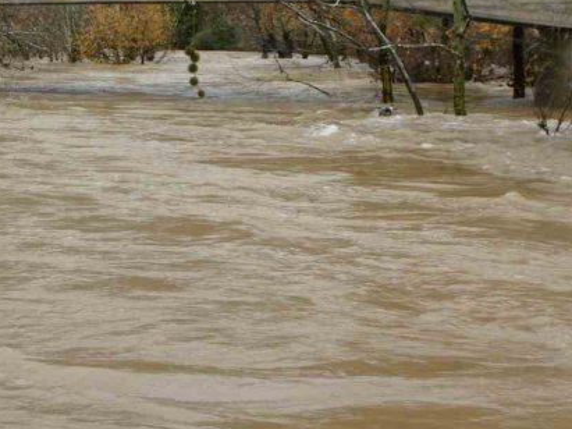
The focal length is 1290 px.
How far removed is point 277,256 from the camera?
9.79m

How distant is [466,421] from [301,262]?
3.78 metres

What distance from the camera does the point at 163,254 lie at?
967cm

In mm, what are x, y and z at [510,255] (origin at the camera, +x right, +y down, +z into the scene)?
(1717, 312, 10109)

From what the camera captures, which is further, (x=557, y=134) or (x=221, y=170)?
(x=557, y=134)

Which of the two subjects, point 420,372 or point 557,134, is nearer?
point 420,372

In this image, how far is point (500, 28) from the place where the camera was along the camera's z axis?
1494 inches

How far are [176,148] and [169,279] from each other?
9.91m

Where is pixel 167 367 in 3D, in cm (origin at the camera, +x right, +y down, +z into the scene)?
(-61, 79, 666)

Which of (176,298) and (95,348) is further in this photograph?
(176,298)

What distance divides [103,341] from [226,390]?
1074 mm

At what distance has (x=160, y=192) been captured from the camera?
13.2 meters

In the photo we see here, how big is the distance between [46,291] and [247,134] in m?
13.6

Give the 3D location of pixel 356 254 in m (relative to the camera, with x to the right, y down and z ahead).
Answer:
(0.54, 0.30, 10.04)

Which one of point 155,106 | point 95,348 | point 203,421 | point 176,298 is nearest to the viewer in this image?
point 203,421

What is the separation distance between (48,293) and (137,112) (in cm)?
1885

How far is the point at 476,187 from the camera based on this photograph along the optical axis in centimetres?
1464

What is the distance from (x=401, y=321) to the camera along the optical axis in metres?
7.83

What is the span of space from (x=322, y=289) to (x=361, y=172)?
754cm

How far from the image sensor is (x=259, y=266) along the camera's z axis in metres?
9.39

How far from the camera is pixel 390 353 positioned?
706 centimetres

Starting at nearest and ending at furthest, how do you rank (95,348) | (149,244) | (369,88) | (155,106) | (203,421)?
(203,421), (95,348), (149,244), (155,106), (369,88)

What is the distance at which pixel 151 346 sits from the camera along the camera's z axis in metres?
7.04
